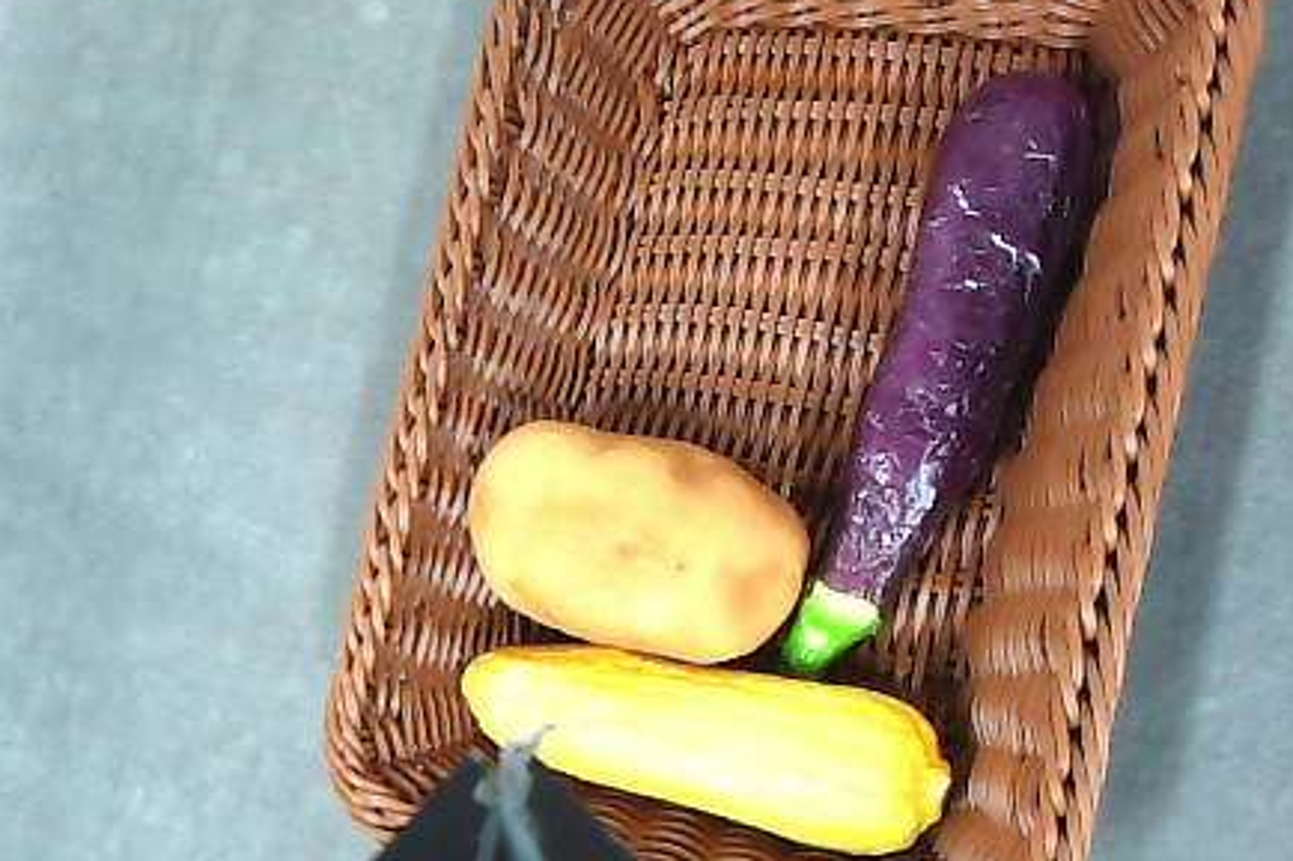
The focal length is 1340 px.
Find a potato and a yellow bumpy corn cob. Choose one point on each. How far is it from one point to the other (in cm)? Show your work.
Potato: pixel (636, 540), depth ~ 33.8 cm
Yellow bumpy corn cob: pixel (710, 743), depth ~ 34.5 cm
Offset in the image plane ~ 5.6 cm
Depth offset = 34.5 - 33.8 = 0.7 cm
Straight-line distance = sqrt(offset in the image plane**2 + depth offset**2) = sqrt(5.6**2 + 0.7**2) = 5.6 cm
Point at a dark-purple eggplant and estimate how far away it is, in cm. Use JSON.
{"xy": [963, 358], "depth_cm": 34.0}
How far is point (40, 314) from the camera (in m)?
0.494
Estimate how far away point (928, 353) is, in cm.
34.2
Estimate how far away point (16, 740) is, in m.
0.475
